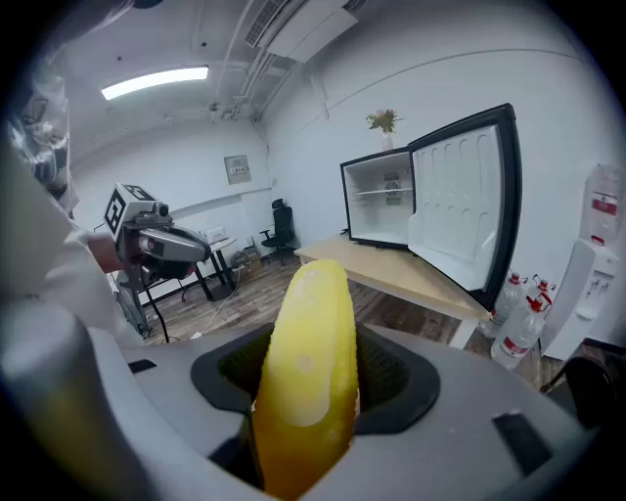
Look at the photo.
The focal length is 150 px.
[request] How far from the camera would you say the corn at (308, 363) is?
[reply] 8 cm.
[request] Compute the depth of point (337, 150) in camera coordinates.
[reply] 156 cm.
[request] Point (335, 121) — depth?
[reply] 141 cm.
[request] Judging from the image, how far is point (337, 150) from the corn at (308, 363)?
[reply] 198 cm.
[request] Judging by depth only, is point (356, 171) nearer to the viewer than point (208, 190)? Write 1 for yes and 0 for no.
[reply] 1
[request] Find the distance between point (388, 310) and point (449, 240).
[reply] 112 cm.
[request] Which is the more distant of point (449, 240) and point (215, 172)?
[reply] Point (215, 172).
[request] Depth reading at point (388, 310)?
[reply] 125 cm.
